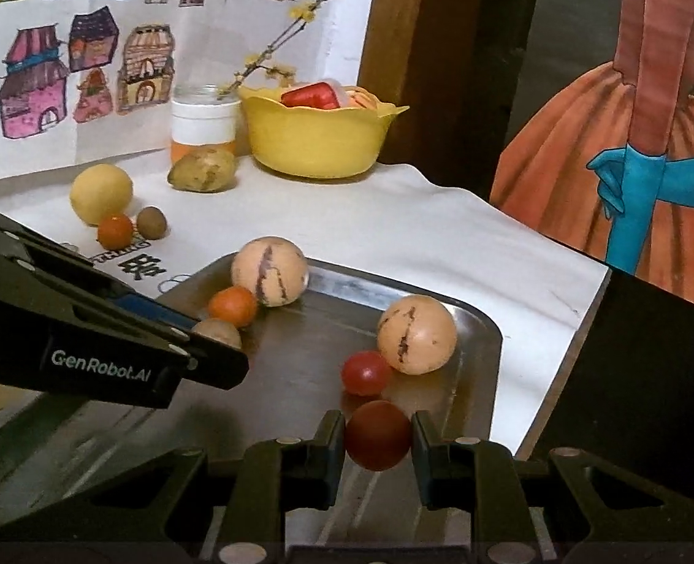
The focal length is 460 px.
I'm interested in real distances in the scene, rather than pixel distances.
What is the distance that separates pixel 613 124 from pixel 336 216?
1.717ft

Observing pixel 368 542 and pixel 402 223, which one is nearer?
pixel 368 542

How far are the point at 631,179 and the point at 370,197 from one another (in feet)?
1.543

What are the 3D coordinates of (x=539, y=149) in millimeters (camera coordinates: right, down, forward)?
(334, -239, 735)

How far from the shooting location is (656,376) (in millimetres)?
728

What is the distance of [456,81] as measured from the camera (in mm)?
735

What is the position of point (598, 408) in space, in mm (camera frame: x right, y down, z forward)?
(518, 257, 819)

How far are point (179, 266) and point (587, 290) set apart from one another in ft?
1.213

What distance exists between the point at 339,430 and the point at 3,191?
1.472 ft

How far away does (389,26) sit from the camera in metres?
0.596

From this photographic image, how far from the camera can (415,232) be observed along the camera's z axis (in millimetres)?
463

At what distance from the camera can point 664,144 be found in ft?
1.966

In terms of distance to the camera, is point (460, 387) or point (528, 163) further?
point (528, 163)

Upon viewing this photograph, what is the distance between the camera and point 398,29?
590 mm

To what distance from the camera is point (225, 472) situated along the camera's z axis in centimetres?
8.6

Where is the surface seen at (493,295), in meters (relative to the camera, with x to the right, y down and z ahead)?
(0.117, 0.010, 0.354)

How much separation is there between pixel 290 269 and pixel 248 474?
0.215m

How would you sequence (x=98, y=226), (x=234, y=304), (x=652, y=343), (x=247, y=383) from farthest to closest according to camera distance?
(x=652, y=343) → (x=98, y=226) → (x=234, y=304) → (x=247, y=383)

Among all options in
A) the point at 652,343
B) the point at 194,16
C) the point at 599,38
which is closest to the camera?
the point at 194,16

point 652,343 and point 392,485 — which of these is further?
point 652,343

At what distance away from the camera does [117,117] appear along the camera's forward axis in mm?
440

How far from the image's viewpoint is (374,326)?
0.296m

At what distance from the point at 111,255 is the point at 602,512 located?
0.365 m
